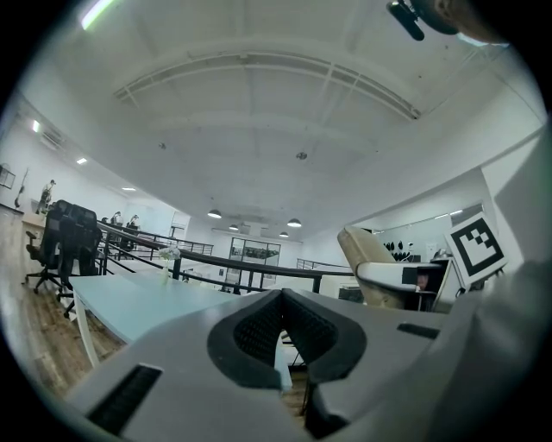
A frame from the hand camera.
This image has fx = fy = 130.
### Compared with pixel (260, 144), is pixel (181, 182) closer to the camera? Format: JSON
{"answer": false}

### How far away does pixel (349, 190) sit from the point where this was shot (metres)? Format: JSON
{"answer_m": 3.51}

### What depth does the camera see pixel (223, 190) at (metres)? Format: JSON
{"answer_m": 4.79}

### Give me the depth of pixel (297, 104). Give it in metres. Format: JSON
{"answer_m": 1.79}

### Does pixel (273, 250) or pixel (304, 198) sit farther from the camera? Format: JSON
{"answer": "pixel (273, 250)"}

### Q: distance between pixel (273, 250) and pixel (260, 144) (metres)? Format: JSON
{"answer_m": 5.66}

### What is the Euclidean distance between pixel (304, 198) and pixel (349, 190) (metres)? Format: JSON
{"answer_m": 1.69}

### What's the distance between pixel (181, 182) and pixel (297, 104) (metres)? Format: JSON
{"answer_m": 4.25}

